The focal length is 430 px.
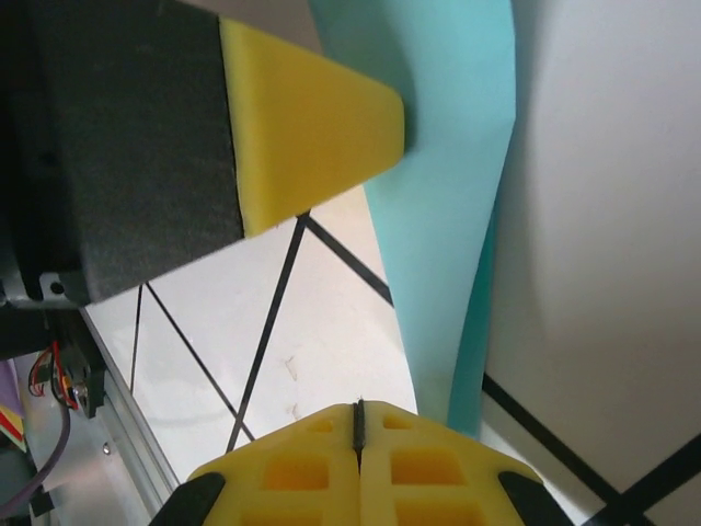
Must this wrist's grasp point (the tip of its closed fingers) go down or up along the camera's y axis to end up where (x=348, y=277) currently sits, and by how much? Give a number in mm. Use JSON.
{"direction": "up", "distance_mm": 32}

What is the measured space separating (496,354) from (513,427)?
16 mm

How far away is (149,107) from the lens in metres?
0.07

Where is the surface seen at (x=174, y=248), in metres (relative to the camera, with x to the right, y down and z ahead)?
(-0.031, -0.003, 0.076)

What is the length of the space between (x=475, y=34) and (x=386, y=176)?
0.115 ft

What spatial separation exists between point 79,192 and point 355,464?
0.06m

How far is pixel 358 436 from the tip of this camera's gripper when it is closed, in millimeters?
20

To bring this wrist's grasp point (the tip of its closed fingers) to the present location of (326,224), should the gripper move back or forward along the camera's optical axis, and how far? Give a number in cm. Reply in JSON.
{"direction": "forward", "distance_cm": 2.9}

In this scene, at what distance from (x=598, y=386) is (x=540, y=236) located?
29 mm

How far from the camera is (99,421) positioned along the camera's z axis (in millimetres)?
345

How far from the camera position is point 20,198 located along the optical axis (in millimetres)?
82

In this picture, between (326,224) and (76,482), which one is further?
(76,482)

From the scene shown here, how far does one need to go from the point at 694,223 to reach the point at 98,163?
9.5 centimetres

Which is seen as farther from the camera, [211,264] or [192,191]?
[211,264]

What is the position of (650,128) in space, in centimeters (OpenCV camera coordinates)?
(4.7, -2.2, 6.6)

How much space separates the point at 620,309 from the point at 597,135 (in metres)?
0.03

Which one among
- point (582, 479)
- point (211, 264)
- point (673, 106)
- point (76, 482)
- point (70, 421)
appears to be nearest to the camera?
point (673, 106)

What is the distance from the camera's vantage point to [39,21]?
65mm

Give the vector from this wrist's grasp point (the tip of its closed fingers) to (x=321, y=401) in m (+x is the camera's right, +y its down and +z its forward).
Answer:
(-0.011, 0.008, 0.045)

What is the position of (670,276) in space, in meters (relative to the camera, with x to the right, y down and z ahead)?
(0.051, 0.001, 0.068)

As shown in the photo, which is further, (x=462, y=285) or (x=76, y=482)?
(x=76, y=482)

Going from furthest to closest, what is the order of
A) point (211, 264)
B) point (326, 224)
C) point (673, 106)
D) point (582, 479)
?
point (211, 264)
point (326, 224)
point (582, 479)
point (673, 106)

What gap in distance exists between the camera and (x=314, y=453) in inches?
2.76

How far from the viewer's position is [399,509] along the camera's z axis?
0.06 meters

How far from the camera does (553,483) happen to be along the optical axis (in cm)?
8.8

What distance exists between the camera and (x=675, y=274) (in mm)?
68

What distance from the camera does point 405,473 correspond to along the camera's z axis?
0.235 ft
